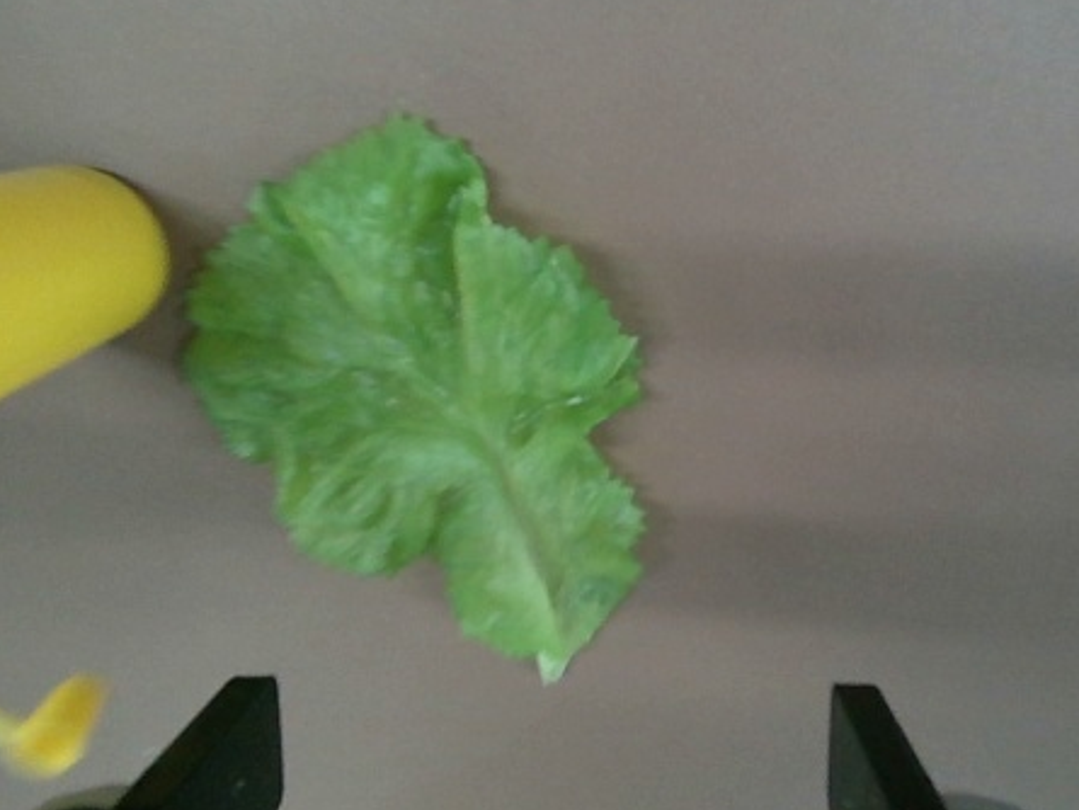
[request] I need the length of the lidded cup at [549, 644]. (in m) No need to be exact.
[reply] not in frame
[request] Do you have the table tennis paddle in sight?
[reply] no
